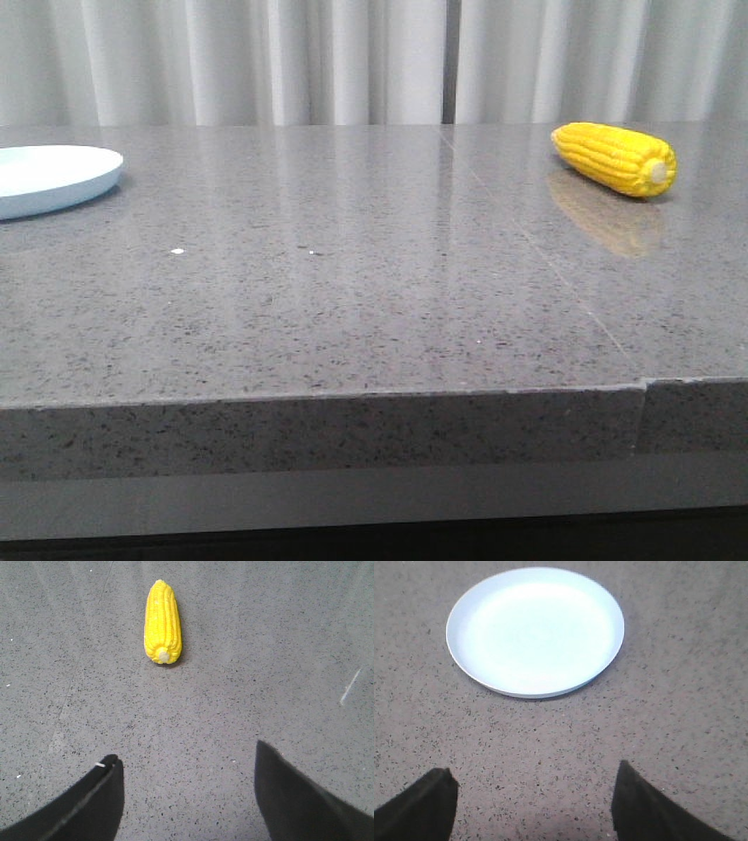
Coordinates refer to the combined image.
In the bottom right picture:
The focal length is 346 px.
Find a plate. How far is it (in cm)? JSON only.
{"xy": [534, 630], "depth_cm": 38.3}
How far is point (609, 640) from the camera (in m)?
0.360
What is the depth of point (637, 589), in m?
0.413
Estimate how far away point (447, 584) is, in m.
0.433
